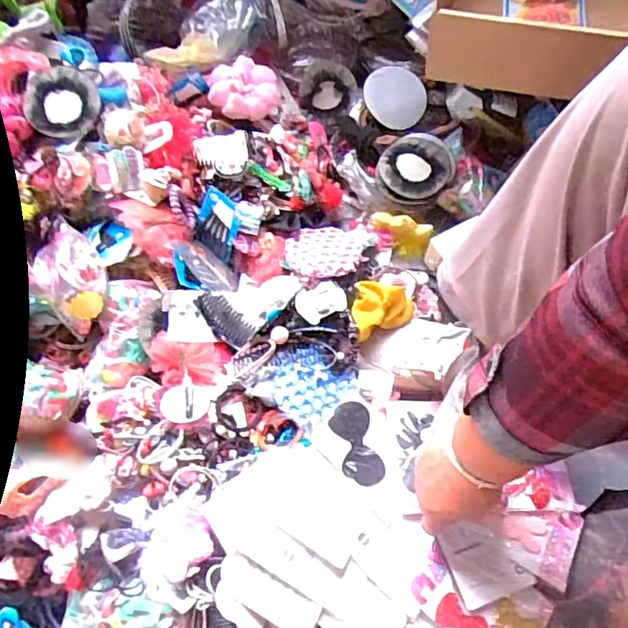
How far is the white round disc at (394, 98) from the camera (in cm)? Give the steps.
Opposite edges: (394, 66), (394, 130)
Actual size ≈ 9.3 cm
Size in the image = 130 − 66 = 64 px
Focal length ≈ 550 px
Distance = focal length × actual size ÷ size in the image = 550 × 9.3 ÷ 64 = 79.9 cm
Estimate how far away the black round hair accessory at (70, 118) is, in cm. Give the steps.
Opposite edges: (22, 103), (102, 103)
Actual size ≈ 10.1 cm
Size in the image = 102 − 22 = 80 px
Distance = focal length × actual size ÷ size in the image = 550 × 10.1 ÷ 80 = 69.4 cm
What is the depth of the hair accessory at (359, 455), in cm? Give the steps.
Opposite edges: (343, 402), (369, 487)
Actual size ≈ 9.7 cm
Size in the image = √((369 − 343)² + (487 − 402)²) = 89 px
Distance = focal length × actual size ÷ size in the image = 550 × 9.7 ÷ 89 = 59.9 cm
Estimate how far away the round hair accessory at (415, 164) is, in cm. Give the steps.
Opposite edges: (375, 169), (455, 169)
Actual size ≈ 11.0 cm
Size in the image = 455 − 375 = 80 px
Distance = focal length × actual size ÷ size in the image = 550 × 11.0 ÷ 80 = 75.6 cm
